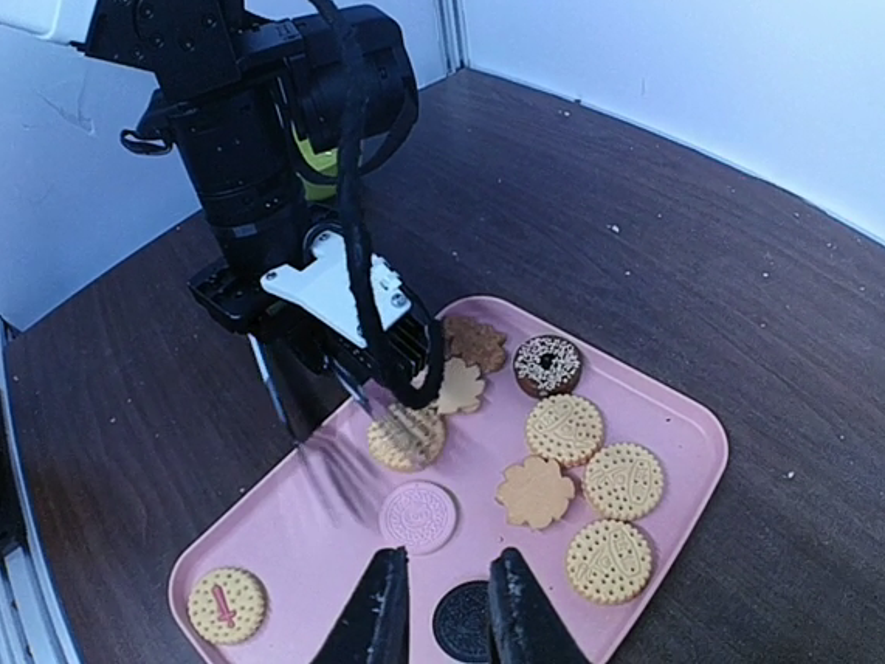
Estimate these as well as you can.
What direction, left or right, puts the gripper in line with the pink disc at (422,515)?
left
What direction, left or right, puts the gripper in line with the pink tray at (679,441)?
right
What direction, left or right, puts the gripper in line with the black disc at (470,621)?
right
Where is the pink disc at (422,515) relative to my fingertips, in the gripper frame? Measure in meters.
left by 0.012 / down by 0.146 / forward by 0.144
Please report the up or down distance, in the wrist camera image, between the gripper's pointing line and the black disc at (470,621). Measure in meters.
down by 0.161
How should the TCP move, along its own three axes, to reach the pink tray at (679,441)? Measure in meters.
right by 0.147 / down by 0.118 / forward by 0.169
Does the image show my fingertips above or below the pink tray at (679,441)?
below
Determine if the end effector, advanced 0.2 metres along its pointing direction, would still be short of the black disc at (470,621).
no
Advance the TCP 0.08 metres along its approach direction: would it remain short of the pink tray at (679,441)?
yes
